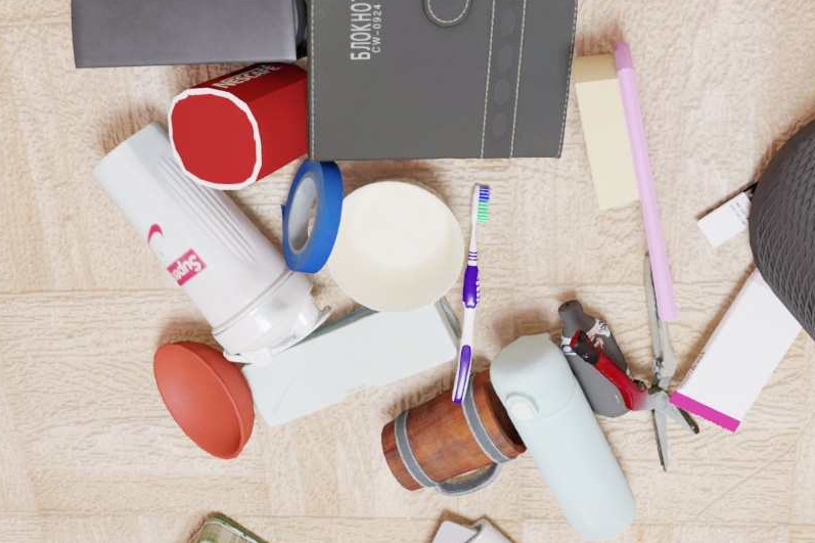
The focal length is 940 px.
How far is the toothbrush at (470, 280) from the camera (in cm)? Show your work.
Edges: (482, 184), (459, 404)
Real span across the line of sight ≈ 18.7 cm
Span in the image = √((482 - 459)² + (404 - 184)²) = 221 px
Distance = focal length × real span / span in the image = 940 × 18.7 / 221 = 79.5 cm
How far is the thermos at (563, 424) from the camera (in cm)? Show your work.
Edges: (513, 341), (617, 535)
Real span across the line of sight ≈ 19.2 cm
Span in the image = √((617 - 513)² + (535 - 341)²) = 220 px
Distance = focal length × real span / span in the image = 940 × 19.2 / 220 = 82.0 cm
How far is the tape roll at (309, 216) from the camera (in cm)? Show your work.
Edges: (318, 161), (304, 272)
Real span across the line of sight ≈ 9.1 cm
Span in the image = √((318 - 304)² + (272 - 161)²) = 112 px
Distance = focal length × real span / span in the image = 940 × 9.1 / 112 = 76.4 cm
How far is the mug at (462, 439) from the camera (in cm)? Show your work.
Edges: (393, 474), (508, 414)
Real span across the line of sight ≈ 11.8 cm
Span in the image = √((508 - 393)² + (474 - 414)²) = 130 px
Distance = focal length × real span / span in the image = 940 × 11.8 / 130 = 85.3 cm
